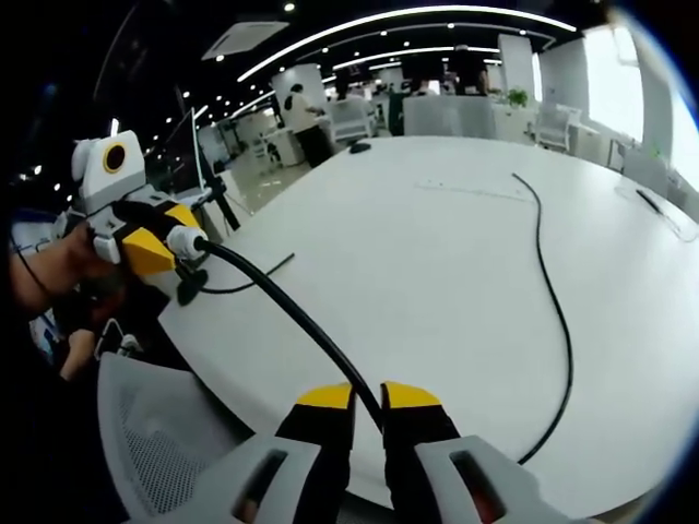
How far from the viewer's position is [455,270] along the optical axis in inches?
12.45

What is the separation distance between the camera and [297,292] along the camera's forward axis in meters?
0.36

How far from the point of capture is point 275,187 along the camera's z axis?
3.20 metres

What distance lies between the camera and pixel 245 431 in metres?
0.21

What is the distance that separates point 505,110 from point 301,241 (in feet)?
11.64

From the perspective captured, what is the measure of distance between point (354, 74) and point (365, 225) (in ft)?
11.25

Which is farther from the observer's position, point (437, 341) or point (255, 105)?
point (255, 105)

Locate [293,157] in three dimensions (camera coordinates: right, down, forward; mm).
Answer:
(-1186, -2022, 3650)

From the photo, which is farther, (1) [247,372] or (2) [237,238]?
(2) [237,238]

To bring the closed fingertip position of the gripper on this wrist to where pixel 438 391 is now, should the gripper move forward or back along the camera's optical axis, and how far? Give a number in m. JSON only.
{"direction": "forward", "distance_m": 0.078}

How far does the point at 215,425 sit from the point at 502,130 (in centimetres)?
381.9

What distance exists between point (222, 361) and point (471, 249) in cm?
42.3

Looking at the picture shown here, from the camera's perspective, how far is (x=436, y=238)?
37.7 cm

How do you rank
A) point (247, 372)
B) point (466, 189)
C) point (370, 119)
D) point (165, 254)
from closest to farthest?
point (165, 254), point (247, 372), point (466, 189), point (370, 119)

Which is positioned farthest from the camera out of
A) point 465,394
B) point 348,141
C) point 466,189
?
point 348,141

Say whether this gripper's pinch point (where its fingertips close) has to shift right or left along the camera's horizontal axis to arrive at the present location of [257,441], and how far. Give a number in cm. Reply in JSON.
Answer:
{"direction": "left", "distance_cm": 3.4}

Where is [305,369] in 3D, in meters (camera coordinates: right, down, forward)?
(-0.065, 0.118, 0.255)

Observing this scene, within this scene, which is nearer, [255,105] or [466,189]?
[466,189]

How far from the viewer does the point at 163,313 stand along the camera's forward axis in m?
0.40

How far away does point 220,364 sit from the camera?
0.28m

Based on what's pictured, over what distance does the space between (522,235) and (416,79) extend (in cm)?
283.3

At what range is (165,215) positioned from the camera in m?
0.13

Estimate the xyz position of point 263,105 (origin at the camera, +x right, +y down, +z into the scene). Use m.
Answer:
(-2.444, -4.220, 4.386)

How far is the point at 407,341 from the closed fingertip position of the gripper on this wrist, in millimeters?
142

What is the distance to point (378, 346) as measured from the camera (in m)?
0.26

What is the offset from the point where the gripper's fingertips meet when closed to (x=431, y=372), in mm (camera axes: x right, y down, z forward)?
(72, 46, 95)

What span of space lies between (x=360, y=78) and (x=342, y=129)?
107.7cm
